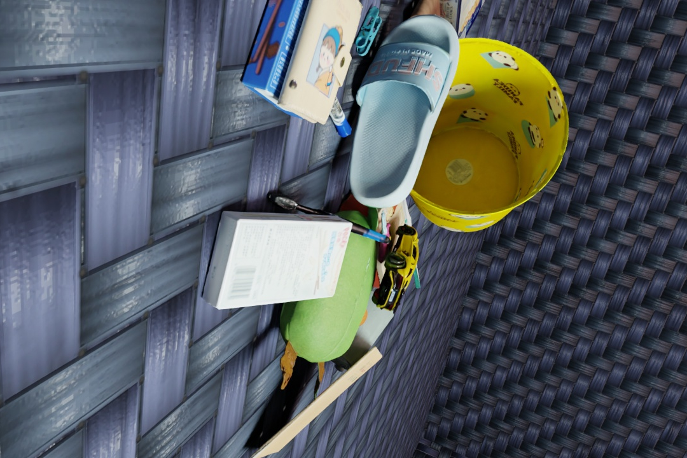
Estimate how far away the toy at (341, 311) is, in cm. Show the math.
Edge pixels: (379, 222), (281, 386)
Actual span parallel to the image plane ≈ 23.4 cm
Apparent span = sqrt((379 - 281)^2 + (386 - 222)^2) = 191 px
Focal length ≈ 580 px
Distance from the camera = focal length * actual span / apparent span = 580 * 23.4 / 191 = 71.1 cm
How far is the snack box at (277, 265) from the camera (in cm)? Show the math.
Edge pixels: (211, 258), (343, 263)
Actual span parallel to the image plane ≈ 12.8 cm
Apparent span = sqrt((343 - 211)^2 + (263 - 258)^2) = 132 px
Distance from the camera = focal length * actual span / apparent span = 580 * 12.8 / 132 = 56.2 cm
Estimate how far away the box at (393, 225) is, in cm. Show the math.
Edge pixels: (342, 202), (379, 287)
Actual span parallel to the image plane ≈ 13.6 cm
Apparent span = sqrt((379 - 342)^2 + (287 - 202)^2) = 93 px
Distance from the camera = focal length * actual span / apparent span = 580 * 13.6 / 93 = 84.8 cm
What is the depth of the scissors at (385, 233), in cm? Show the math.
Edge pixels: (386, 209), (382, 262)
Actual span parallel to the image plane ≈ 6.7 cm
Apparent span = sqrt((386 - 382)^2 + (262 - 209)^2) = 53 px
Distance from the camera = focal length * actual span / apparent span = 580 * 6.7 / 53 = 73.3 cm
